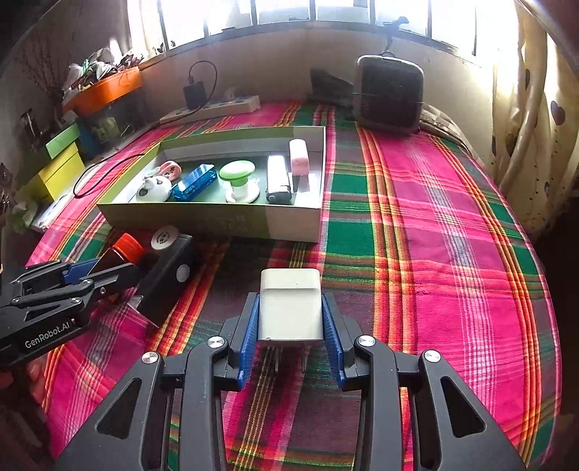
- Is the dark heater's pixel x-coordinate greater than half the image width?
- Yes.
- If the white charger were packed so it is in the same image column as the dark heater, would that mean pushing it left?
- No.
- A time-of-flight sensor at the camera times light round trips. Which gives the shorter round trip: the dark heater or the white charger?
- The white charger.
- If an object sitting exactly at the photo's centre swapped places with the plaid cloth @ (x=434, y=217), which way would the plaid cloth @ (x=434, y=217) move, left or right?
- Left.
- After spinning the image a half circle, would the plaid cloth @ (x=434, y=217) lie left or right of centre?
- Left.
